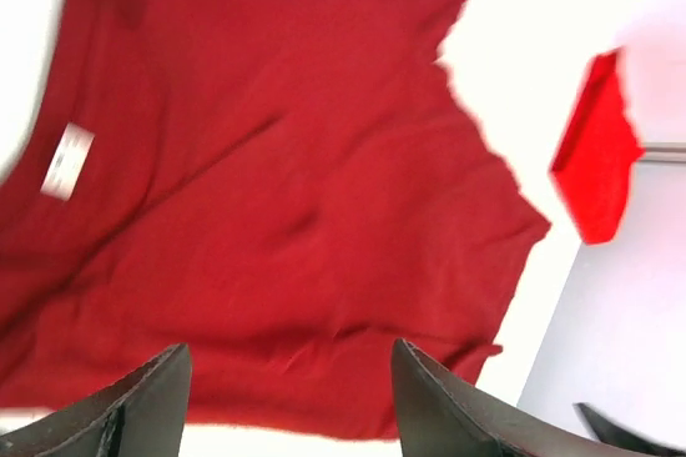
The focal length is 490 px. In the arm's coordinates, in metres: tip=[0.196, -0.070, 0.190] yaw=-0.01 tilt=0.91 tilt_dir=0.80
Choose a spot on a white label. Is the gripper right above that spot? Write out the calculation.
White label: pixel (75, 142)
Going straight down, the gripper lands at: (85, 266)
Error right in the image: about 0.002 m
Error up in the image: about 0.066 m
Image right, in the arm's axes = (cos(yaw), sin(yaw)) = (cos(-0.01), sin(-0.01)) = (1.000, -0.010)
Image up, in the arm's axes = (-sin(yaw), cos(yaw)) = (0.010, 1.000)
Move = error right * image right + error up * image up = 0.002 * (1.000, -0.010) + 0.066 * (0.010, 1.000) = (0.003, 0.066) m
Goal = tip + move = (0.196, -0.070) + (0.003, 0.066) = (0.199, -0.004) m
Length of the move = sqrt(0.003^2 + 0.066^2) = 0.066 m
Lined up (within 0.02 m)? 0.066 >= 0.02, so no
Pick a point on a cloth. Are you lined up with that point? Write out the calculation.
Cloth: pixel (291, 205)
Going straight down, the gripper lands at: (85, 266)
Error right in the image: about 0.154 m
Error up in the image: about 0.024 m
Image right, in the arm's axes = (cos(yaw), sin(yaw)) = (cos(-0.01), sin(-0.01)) = (1.000, -0.010)
Image up, in the arm's axes = (-sin(yaw), cos(yaw)) = (0.010, 1.000)
Move = error right * image right + error up * image up = 0.154 * (1.000, -0.010) + 0.024 * (0.010, 1.000) = (0.154, 0.022) m
Goal = tip + move = (0.196, -0.070) + (0.154, 0.022) = (0.350, -0.048) m
Length of the move = sqrt(0.154^2 + 0.022^2) = 0.156 m
Lined up (within 0.02 m)? 0.156 >= 0.02, so no
